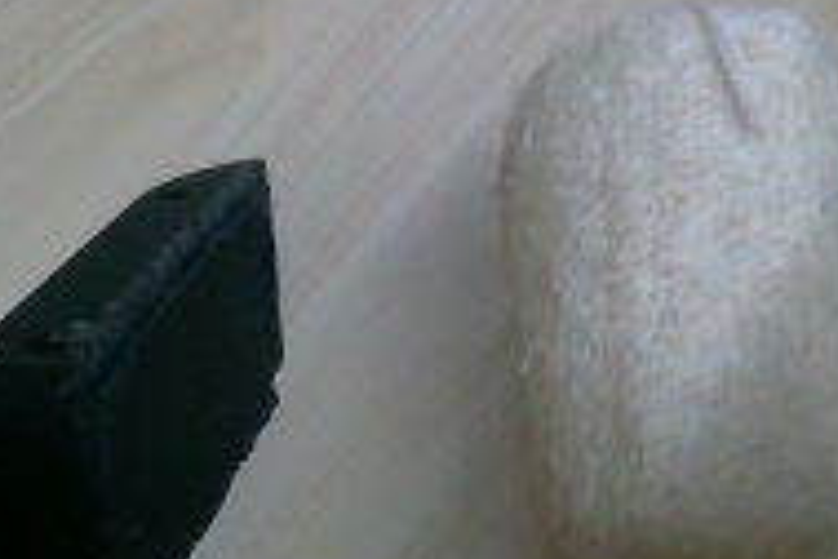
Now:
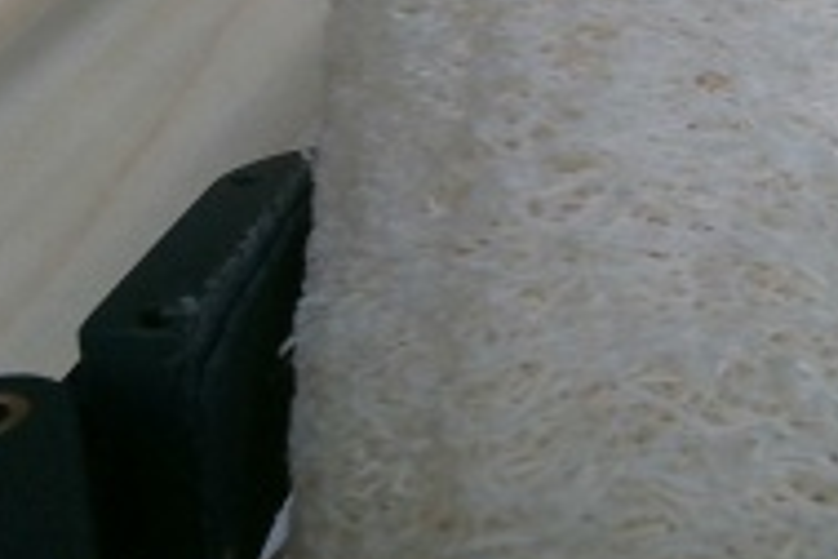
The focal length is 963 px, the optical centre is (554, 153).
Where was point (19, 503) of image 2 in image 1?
on the gripper
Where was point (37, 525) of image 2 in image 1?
on the gripper
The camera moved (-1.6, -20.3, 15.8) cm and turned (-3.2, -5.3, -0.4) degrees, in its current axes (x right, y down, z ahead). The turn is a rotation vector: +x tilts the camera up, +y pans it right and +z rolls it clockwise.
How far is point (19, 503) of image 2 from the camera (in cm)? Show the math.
Same point in image 1: it moves with the camera, so can't triangulate
Estimated depth ≈ 5.7 cm
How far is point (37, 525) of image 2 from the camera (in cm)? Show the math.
Same point in image 1: it moves with the camera, so can't triangulate
Estimated depth ≈ 5.5 cm
